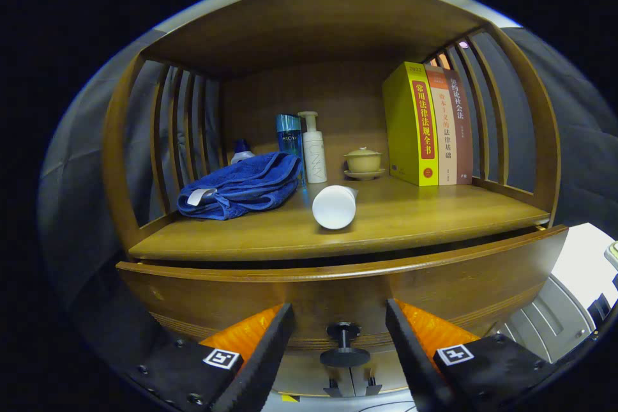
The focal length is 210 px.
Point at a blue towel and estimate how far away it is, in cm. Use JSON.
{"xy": [255, 183], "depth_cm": 25.9}
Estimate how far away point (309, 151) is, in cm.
42.7
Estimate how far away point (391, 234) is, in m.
0.17
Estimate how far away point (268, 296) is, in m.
0.12
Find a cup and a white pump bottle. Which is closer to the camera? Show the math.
Cup: pixel (335, 200), depth ≈ 18.1 cm
White pump bottle: pixel (312, 137), depth ≈ 41.7 cm
Compare the depths: 18.1 < 41.7
Closer to the camera: cup
